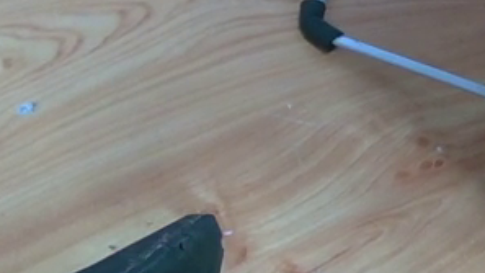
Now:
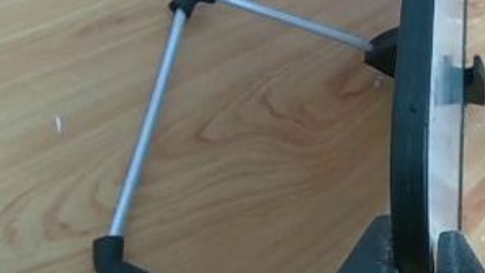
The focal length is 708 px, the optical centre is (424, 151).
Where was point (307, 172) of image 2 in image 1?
out of view
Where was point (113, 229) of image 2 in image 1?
out of view
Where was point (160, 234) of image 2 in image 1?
[358, 13]
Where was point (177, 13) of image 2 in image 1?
out of view
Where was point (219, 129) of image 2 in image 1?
out of view
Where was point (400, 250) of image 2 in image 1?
on the gripper
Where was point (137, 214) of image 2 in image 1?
out of view
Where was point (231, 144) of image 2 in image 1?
out of view
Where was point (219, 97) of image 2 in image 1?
out of view
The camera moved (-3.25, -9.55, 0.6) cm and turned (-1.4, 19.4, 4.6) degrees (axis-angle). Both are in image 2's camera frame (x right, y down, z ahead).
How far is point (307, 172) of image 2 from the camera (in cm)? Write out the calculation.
Same point in image 1: out of view, so can't triangulate
Depth by eye ≈ 33.2 cm
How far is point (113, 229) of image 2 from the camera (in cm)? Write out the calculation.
Same point in image 1: out of view, so can't triangulate
Depth by eye ≈ 26.8 cm
